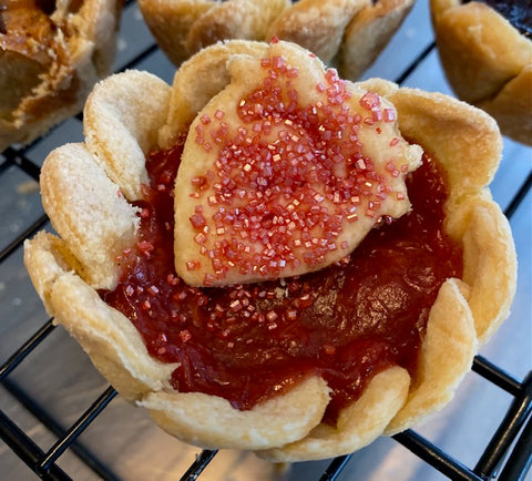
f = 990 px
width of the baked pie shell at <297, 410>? 7 centimeters
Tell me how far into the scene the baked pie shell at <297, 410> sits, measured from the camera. 15 centimeters
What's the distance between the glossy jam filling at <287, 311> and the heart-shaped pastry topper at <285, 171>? 2 centimeters
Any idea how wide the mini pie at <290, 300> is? 8 centimeters
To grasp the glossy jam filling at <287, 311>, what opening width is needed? 6 centimeters
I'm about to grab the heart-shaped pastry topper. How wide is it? 4 centimeters
